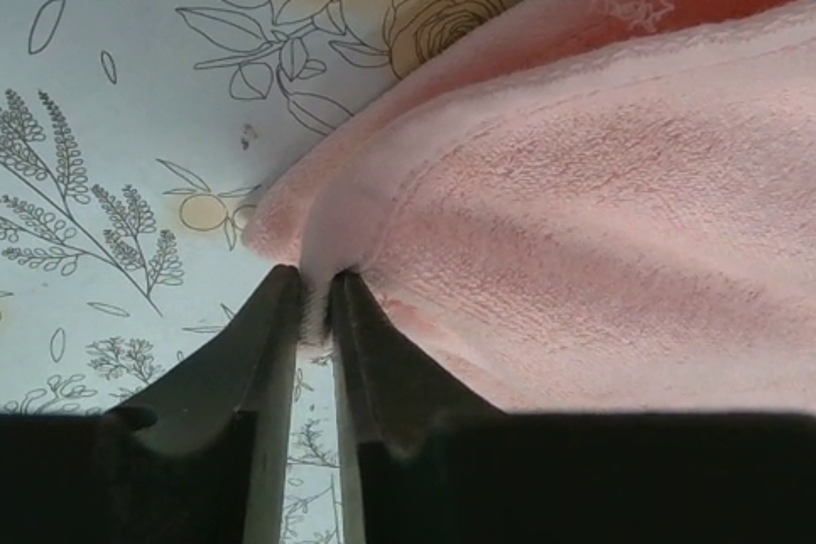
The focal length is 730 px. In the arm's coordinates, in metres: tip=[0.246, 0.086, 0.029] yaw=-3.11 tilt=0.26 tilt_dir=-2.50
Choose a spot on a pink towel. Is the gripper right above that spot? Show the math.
Pink towel: at (693, 220)
Spot straight below the gripper: (295, 215)
Gap right in the image: about 0.098 m
Gap up in the image: about -0.011 m
Image right, in the arm's axes = (cos(yaw), sin(yaw)) = (cos(-3.11), sin(-3.11)) = (-1.000, -0.032)
Image up, in the arm's axes = (-sin(yaw), cos(yaw)) = (0.032, -1.000)
Move = gap right * image right + gap up * image up = 0.098 * (-1.000, -0.032) + (-0.011) * (0.032, -1.000) = (-0.098, 0.008) m
Goal = tip + move = (0.246, 0.086) + (-0.098, 0.008) = (0.148, 0.094) m
Length of the move = sqrt((-0.098)^2 + 0.008^2) = 0.098 m
Lined up (within 0.02 m)? 0.098 >= 0.02, so no
